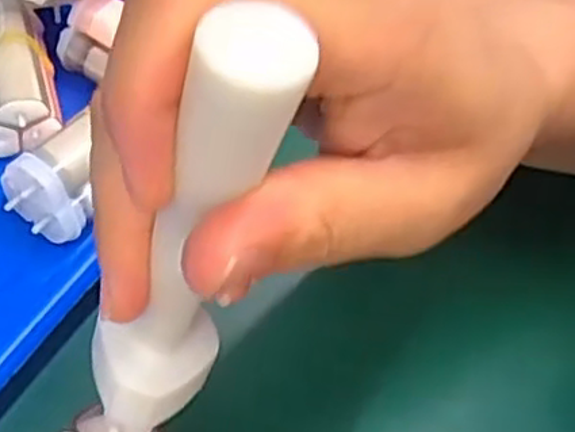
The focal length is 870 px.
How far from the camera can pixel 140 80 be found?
0.142m

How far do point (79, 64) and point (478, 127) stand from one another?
0.738 ft

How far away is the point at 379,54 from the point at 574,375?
231mm

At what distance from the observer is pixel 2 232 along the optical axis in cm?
31.4

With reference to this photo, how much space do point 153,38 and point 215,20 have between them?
0.039ft

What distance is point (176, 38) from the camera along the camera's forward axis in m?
0.139

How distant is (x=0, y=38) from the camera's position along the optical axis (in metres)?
0.323

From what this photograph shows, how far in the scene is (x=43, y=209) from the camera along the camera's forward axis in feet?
0.993

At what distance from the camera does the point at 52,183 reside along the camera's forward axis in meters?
0.294

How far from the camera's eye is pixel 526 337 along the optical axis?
356mm

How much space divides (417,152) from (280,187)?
36 mm

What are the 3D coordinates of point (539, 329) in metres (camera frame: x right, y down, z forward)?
(0.089, 0.041, 0.358)

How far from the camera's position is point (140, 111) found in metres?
0.144

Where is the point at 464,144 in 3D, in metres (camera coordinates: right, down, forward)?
(0.033, -0.014, 0.181)

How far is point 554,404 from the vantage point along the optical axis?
0.345m

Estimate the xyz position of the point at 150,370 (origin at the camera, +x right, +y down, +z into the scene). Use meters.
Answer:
(-0.033, 0.037, 0.207)
